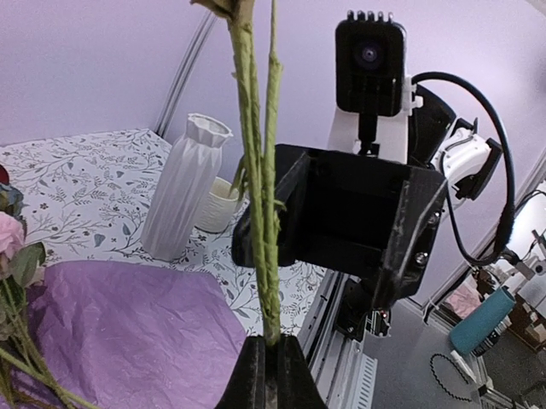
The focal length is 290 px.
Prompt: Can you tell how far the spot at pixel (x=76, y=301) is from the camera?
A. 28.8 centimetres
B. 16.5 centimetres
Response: A

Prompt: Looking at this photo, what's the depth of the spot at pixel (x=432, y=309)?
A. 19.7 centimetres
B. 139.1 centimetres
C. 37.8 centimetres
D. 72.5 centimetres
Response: D

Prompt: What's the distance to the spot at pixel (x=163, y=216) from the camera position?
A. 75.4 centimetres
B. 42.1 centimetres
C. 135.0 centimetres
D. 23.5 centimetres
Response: B

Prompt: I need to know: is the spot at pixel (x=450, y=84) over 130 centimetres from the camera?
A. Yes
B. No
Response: B

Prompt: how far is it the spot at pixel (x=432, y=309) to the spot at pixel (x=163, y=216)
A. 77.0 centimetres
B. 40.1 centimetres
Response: A

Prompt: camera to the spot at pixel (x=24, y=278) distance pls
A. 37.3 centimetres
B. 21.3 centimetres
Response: B

